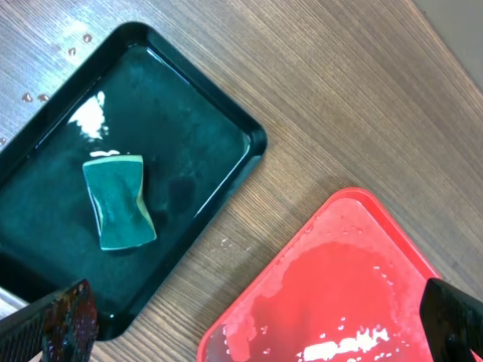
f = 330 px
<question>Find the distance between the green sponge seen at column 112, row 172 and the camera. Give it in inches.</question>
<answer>12.3 in</answer>
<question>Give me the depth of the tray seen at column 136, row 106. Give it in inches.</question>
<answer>13.6 in</answer>
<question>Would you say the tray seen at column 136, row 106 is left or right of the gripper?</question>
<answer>Left</answer>
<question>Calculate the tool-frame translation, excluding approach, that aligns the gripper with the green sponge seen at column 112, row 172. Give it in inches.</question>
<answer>5.6 in left / 2.3 in down</answer>
